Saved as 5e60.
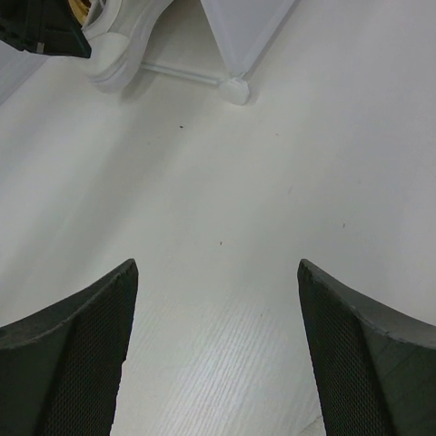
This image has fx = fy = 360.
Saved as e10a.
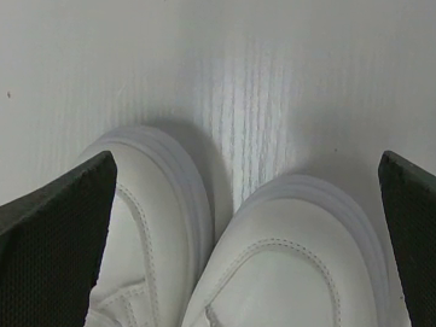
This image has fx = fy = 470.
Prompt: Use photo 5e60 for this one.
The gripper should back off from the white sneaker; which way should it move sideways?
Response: right

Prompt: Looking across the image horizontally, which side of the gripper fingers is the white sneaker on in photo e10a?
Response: right

